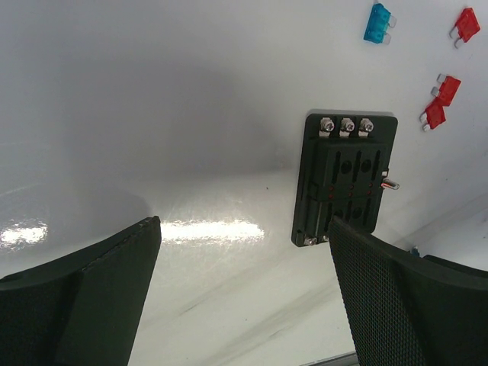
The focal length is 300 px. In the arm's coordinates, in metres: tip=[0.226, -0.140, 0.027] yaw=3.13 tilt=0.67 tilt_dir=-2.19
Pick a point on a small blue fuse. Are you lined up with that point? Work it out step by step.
Small blue fuse: pixel (382, 19)
Where the gripper would land if lowered straight down: (217, 205)
Error right in the picture ≈ 0.101 m
Error up in the picture ≈ 0.099 m
Picture right, in the arm's axes = (cos(yaw), sin(yaw)) = (cos(3.13), sin(3.13)) = (-1.000, 0.012)
Picture up, in the arm's axes = (-sin(yaw), cos(yaw)) = (-0.012, -1.000)
Move = error right × picture right + error up × picture up = 0.101 × (-1.000, 0.012) + 0.099 × (-0.012, -1.000) = (-0.102, -0.098) m
Goal = tip + move = (0.226, -0.140) + (-0.102, -0.098) = (0.124, -0.238) m
Distance to move = √((-0.102)² + (-0.098)²) = 0.141 m
Lined up (within 0.02 m)? 0.141 ≥ 0.02, so no
